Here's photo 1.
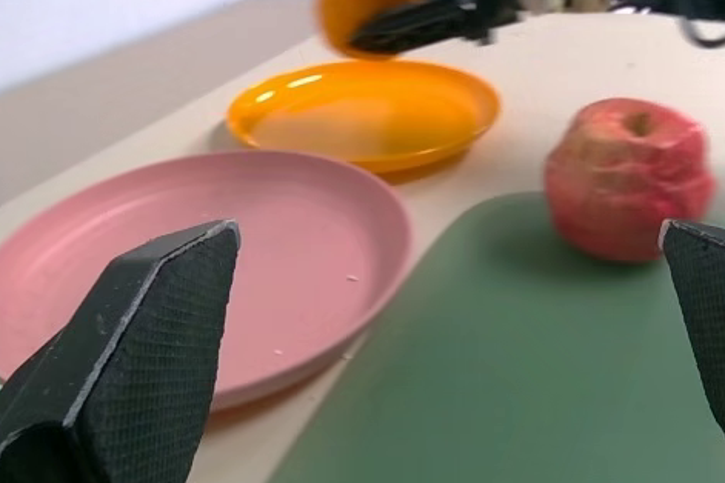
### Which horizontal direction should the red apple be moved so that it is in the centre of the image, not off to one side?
left

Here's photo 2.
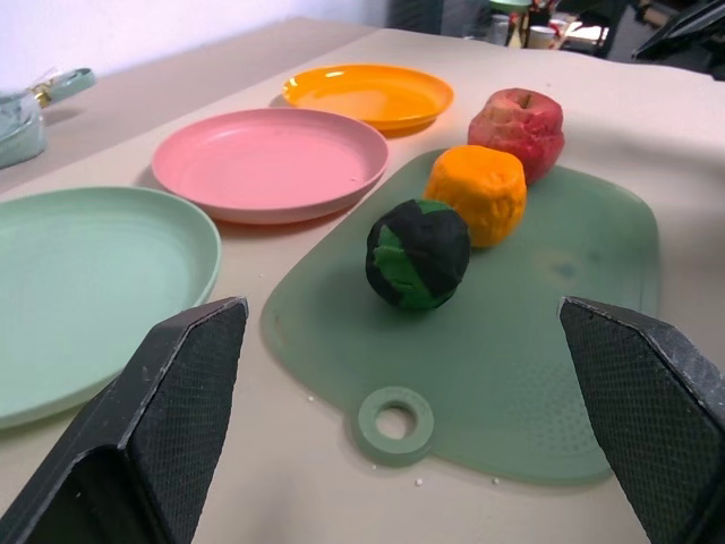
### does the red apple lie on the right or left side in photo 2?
right

